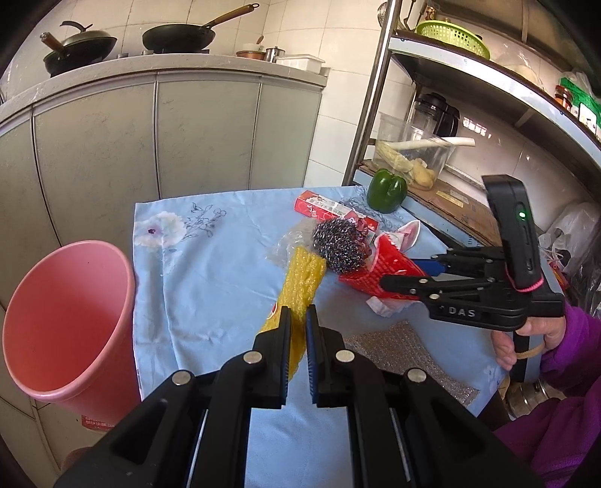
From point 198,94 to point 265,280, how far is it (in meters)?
0.677

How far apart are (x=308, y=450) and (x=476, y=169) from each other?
0.950 meters

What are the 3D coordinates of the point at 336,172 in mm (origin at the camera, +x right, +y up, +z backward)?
(186, 410, -1098)

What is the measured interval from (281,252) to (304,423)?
0.202 m

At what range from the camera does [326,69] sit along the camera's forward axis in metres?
0.846

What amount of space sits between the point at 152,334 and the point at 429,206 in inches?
22.28

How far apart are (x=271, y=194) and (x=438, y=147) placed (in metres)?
0.481

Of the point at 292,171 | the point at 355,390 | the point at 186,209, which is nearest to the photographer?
the point at 355,390

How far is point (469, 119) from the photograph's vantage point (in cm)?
56.5

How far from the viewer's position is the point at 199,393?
0.065 m

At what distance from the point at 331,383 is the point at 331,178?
3.798ft

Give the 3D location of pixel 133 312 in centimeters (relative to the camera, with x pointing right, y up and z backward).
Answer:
(-15.6, -5.5, -17.3)

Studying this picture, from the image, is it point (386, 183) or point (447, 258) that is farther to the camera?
point (386, 183)

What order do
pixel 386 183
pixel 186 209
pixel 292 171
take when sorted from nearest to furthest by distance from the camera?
pixel 186 209
pixel 386 183
pixel 292 171

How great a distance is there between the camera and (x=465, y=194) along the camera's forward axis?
689mm

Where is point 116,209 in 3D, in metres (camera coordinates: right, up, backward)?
(-0.583, 0.145, -0.560)

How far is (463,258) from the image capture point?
19.5 cm

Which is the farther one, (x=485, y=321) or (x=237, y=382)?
(x=485, y=321)

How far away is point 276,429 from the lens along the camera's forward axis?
0.136 metres

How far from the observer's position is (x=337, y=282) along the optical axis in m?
0.276

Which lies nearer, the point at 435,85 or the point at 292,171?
the point at 435,85

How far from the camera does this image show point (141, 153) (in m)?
0.535

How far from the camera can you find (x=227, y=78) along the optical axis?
58.6 cm
